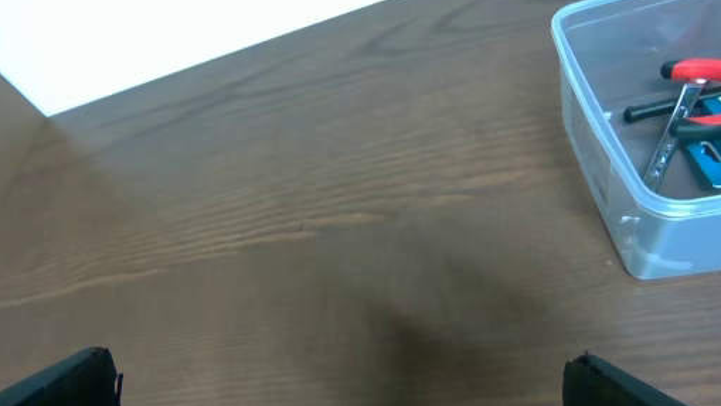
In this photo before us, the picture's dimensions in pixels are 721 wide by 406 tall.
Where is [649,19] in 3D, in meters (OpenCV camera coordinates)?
(0.203, -0.129, 0.332)

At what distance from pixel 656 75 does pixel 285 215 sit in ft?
1.072

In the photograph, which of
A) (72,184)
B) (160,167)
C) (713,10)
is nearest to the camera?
(713,10)

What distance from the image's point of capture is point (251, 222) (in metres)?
0.433

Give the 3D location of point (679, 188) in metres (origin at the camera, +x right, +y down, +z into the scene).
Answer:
(0.225, -0.010, 0.332)

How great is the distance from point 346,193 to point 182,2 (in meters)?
0.364

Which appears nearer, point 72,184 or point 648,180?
point 648,180

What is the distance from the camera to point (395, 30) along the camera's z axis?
0.552m

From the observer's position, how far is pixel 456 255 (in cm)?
35.1

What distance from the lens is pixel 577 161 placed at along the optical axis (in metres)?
0.370

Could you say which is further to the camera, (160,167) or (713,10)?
(160,167)

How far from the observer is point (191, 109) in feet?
1.913

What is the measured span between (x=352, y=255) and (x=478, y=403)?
0.486 ft

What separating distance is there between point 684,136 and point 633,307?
0.122 meters

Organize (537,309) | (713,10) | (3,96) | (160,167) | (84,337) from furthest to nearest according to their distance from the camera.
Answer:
(3,96) → (160,167) → (84,337) → (713,10) → (537,309)

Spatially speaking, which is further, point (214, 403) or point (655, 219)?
point (214, 403)

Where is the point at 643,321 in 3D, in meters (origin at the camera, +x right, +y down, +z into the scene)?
(0.174, 0.073, 0.287)

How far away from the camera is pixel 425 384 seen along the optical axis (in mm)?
300

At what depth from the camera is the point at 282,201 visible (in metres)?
0.438

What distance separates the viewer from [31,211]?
0.555m

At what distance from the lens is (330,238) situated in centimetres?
39.4

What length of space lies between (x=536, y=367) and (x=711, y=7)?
277mm

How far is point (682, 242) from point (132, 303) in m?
0.422
